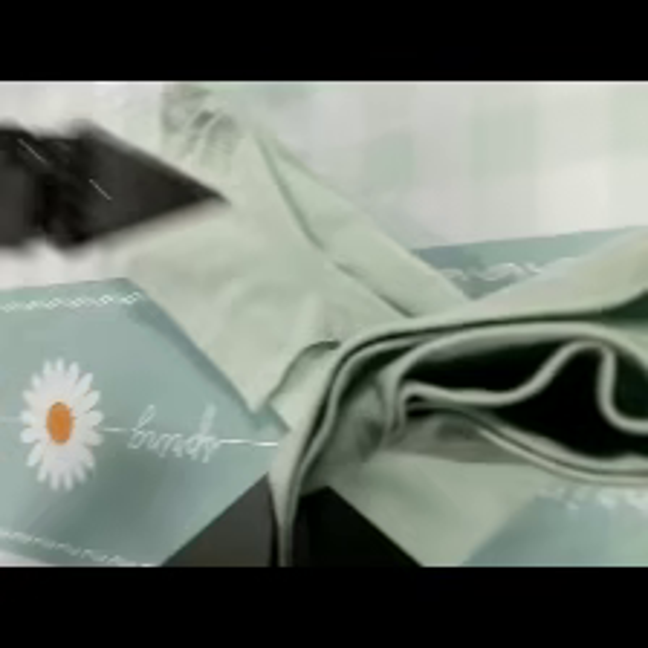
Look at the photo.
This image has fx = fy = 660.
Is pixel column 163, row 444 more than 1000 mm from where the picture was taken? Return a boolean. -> False
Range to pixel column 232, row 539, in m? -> About 0.143 m
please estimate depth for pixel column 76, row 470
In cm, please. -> About 60.7 cm
